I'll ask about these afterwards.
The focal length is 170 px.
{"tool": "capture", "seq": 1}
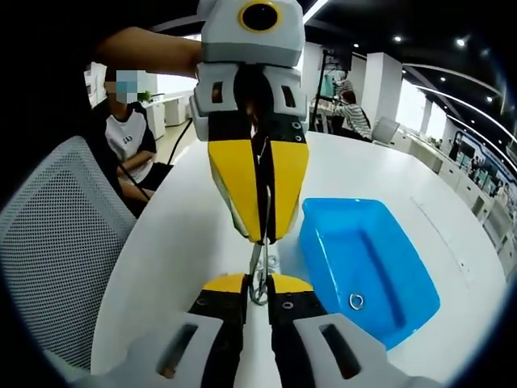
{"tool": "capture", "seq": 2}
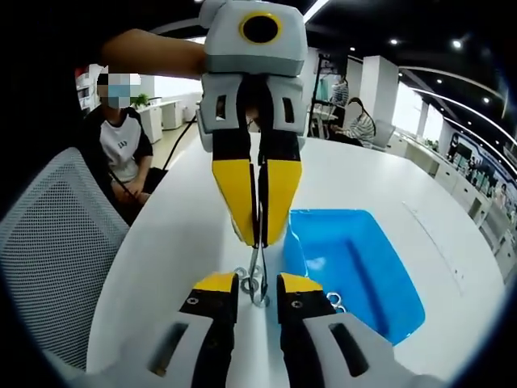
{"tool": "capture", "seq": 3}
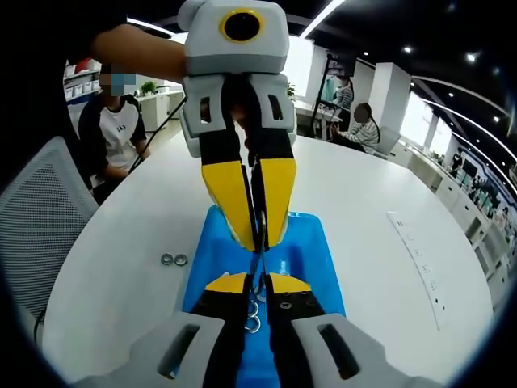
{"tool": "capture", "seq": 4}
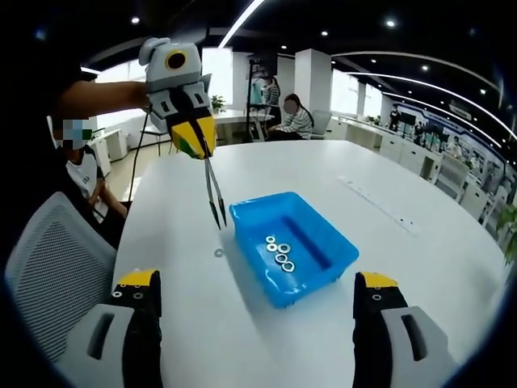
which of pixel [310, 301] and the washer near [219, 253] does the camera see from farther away The washer near [219, 253].
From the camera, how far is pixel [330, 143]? 88.8 centimetres.
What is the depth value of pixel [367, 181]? 48.6 centimetres.
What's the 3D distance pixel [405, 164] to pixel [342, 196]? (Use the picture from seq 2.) 68.3 centimetres.
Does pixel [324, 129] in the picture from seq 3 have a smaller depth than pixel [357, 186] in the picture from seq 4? No.
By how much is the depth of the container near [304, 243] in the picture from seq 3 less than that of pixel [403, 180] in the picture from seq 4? 33.2 centimetres.
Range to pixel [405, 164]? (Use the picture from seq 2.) 63.5 centimetres.
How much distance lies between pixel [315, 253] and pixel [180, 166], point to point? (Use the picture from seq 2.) 34.3 centimetres.
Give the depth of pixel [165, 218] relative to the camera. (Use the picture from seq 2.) 23.1 centimetres.
